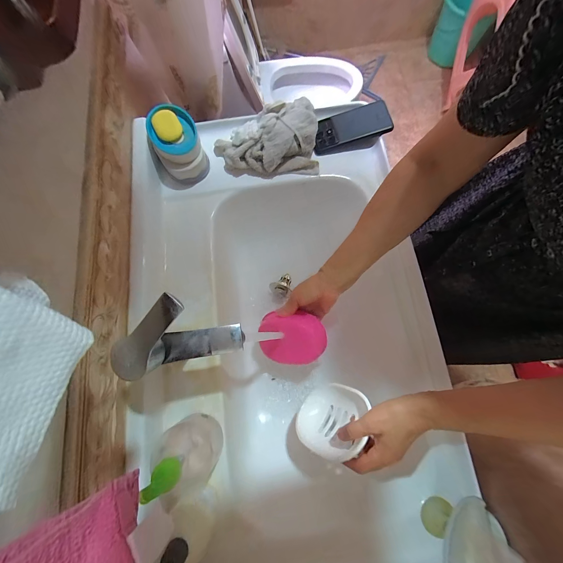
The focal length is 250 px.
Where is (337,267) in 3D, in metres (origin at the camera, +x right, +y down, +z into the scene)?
(0.093, -0.024, 0.418)

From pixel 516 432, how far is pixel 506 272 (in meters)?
0.235

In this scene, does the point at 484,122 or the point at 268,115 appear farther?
the point at 268,115

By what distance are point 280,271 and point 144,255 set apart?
0.955ft

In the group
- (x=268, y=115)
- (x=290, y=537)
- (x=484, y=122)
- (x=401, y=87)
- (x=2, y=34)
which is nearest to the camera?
(x=2, y=34)

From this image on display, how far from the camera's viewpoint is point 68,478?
276 millimetres

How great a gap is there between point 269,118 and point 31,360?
53.1cm

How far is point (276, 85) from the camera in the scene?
1252 millimetres

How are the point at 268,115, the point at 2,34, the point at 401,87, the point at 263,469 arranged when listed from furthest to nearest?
the point at 401,87
the point at 268,115
the point at 263,469
the point at 2,34

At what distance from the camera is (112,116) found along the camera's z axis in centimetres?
44.1

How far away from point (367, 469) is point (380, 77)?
209.1cm

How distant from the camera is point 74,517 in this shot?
0.492 ft

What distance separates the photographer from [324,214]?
1.828 feet

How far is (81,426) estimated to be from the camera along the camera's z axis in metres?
0.302

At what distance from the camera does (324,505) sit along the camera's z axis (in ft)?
1.352

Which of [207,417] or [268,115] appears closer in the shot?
[207,417]

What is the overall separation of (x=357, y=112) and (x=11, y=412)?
0.659 meters

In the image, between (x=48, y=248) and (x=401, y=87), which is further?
(x=401, y=87)

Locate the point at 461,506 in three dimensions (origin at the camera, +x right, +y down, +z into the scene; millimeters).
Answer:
(236, 295, 336)

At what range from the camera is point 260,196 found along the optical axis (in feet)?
1.712

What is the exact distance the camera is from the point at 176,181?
52.2cm

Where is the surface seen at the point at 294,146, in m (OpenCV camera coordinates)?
(0.026, -0.272, 0.503)

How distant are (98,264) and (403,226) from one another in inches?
17.37
